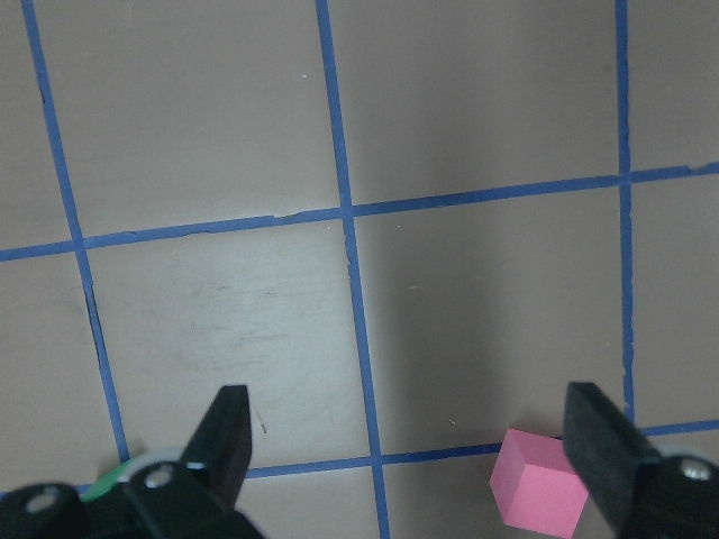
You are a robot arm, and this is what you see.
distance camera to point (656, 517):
0.080 meters
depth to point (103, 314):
0.471 meters
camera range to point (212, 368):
0.480 meters
